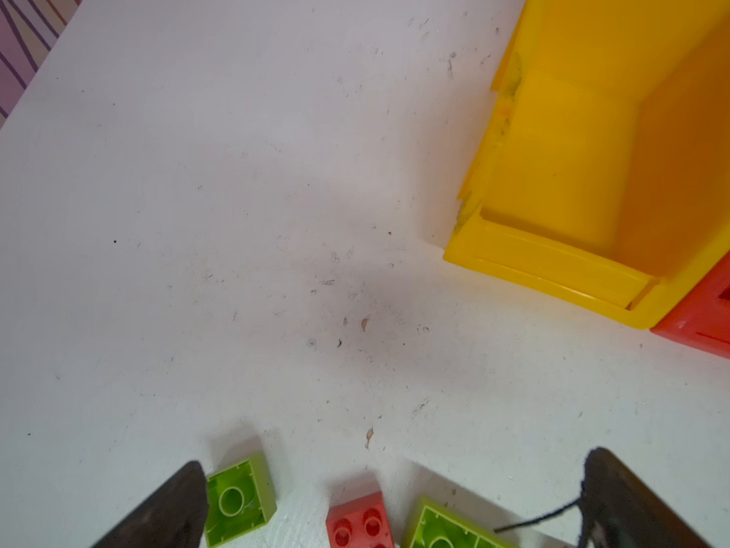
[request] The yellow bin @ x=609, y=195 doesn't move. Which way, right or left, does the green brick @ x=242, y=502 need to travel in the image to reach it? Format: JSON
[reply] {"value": "right"}
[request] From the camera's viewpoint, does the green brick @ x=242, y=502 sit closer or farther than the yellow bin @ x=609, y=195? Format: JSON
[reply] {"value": "closer"}
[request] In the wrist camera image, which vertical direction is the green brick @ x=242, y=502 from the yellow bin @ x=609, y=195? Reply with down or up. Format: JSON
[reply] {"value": "down"}
